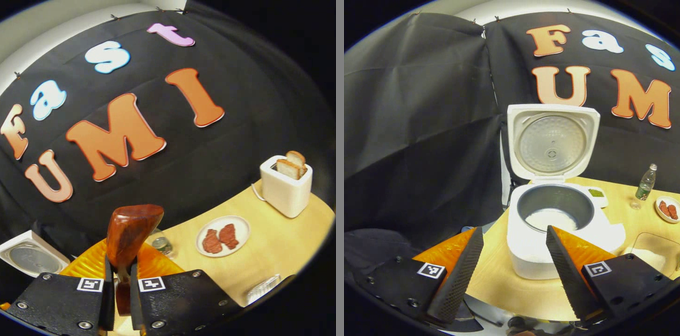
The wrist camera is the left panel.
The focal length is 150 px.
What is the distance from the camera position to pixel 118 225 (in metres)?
0.072

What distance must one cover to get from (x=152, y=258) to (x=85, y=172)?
655 millimetres

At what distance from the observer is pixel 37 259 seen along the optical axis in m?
0.264

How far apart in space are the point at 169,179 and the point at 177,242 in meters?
0.315

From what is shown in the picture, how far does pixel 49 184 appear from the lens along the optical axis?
627 mm

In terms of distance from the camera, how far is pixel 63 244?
778 millimetres

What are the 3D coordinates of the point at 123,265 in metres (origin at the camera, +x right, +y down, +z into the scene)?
(-0.024, 0.077, 0.080)

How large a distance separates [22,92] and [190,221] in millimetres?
1257

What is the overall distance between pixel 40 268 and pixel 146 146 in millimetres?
721

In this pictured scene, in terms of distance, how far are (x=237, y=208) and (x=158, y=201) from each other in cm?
38.0

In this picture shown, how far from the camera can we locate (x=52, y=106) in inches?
20.06

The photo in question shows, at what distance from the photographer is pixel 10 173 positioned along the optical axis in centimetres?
55.5

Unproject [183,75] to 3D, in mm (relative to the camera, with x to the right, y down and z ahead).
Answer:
(108, -455, 551)

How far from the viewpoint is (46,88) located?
1.557 feet

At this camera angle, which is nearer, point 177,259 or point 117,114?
point 177,259

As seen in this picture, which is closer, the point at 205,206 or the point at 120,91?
the point at 120,91

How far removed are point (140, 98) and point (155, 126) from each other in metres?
0.154

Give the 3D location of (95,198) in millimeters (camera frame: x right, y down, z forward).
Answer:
(-355, 174, 667)

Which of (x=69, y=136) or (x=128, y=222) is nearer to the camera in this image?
(x=128, y=222)

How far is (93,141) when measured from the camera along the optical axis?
0.583 meters

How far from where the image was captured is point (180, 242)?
0.566m
